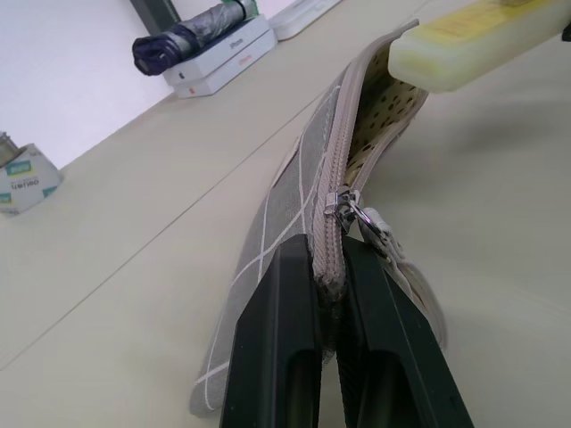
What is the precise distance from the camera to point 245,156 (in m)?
0.33

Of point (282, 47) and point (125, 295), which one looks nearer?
point (125, 295)

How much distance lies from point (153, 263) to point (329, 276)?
209mm

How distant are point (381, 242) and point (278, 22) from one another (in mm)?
628

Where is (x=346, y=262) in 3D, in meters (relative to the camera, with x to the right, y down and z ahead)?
(0.013, 0.010, 0.075)

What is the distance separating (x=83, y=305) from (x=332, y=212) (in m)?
0.23

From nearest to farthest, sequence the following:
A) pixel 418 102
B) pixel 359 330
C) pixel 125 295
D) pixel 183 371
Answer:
pixel 359 330
pixel 418 102
pixel 183 371
pixel 125 295

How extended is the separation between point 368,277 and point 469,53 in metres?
0.09

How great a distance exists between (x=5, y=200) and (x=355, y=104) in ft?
1.69

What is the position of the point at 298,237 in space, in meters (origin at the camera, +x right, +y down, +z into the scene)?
(0.003, 0.005, 0.084)

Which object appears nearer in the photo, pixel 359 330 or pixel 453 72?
pixel 359 330

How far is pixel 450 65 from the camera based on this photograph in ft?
0.37

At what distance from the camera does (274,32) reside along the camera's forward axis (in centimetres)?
60.6

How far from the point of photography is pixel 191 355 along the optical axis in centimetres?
16.9

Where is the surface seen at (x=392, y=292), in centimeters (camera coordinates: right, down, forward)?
(2.0, 1.5, 6.7)

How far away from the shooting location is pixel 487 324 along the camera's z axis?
12.2cm

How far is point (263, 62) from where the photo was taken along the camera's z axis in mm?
550

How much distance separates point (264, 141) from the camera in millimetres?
334

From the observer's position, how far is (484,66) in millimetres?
120

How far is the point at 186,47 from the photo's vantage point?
524 mm

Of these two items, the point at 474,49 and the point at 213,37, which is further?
the point at 213,37

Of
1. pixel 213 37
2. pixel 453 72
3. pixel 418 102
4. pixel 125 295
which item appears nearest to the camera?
pixel 453 72

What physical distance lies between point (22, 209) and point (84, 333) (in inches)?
13.19
